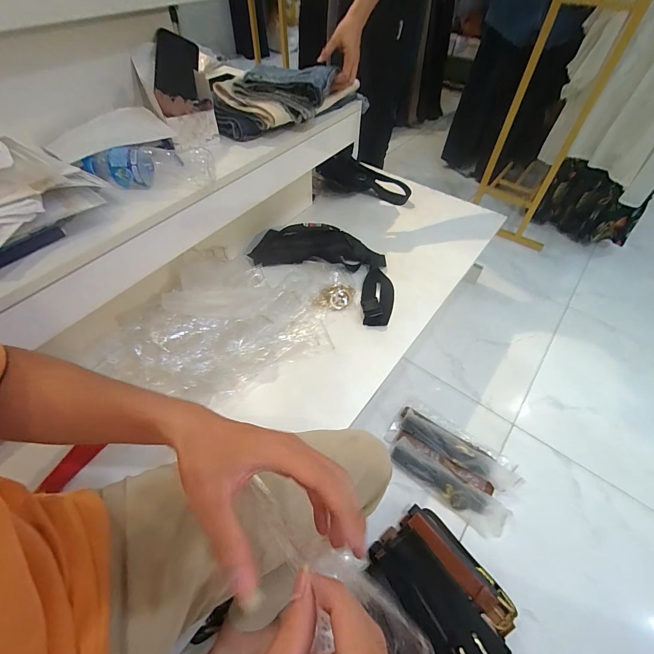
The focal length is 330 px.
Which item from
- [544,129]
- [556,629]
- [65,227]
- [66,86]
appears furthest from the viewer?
[544,129]

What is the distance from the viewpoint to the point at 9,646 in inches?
9.33

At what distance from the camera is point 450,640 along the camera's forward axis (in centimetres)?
62.0

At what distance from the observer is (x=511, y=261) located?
1400mm

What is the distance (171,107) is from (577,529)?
1.313 m

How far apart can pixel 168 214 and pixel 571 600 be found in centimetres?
115.3

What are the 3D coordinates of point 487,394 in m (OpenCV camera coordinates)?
(0.498, 0.209, 1.038)

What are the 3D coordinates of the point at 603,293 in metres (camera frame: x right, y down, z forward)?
(1.094, -0.134, 1.321)

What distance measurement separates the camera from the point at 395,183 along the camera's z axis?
1.144 metres

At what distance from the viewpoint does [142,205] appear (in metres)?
0.574

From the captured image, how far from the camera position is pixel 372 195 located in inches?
45.29

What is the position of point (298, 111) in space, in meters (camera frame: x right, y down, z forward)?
(-0.064, -0.484, 0.750)

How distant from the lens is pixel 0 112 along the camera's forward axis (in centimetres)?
56.2

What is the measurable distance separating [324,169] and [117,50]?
59.4 centimetres

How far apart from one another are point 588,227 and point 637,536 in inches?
47.59

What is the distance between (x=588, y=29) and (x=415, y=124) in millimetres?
1405

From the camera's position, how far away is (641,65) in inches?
41.87

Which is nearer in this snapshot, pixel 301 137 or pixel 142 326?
pixel 142 326

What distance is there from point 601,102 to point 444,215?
73.0 centimetres

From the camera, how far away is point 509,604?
68.0 centimetres

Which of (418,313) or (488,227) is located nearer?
(418,313)

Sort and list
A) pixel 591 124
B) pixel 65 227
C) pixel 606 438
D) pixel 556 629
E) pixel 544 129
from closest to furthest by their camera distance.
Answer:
pixel 65 227 < pixel 556 629 < pixel 606 438 < pixel 591 124 < pixel 544 129
